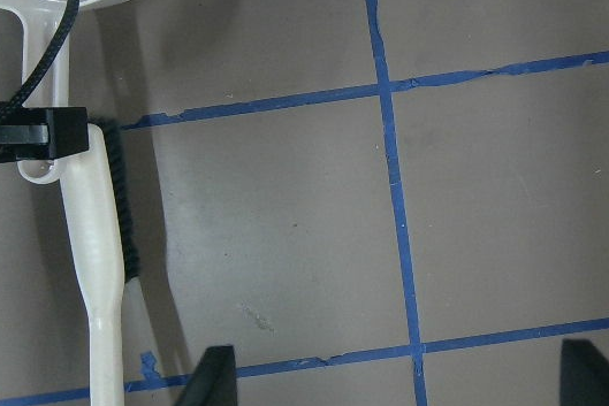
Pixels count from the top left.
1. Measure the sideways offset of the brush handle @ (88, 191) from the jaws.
left by 22.2 cm
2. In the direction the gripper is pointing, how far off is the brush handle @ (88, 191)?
26.1 cm
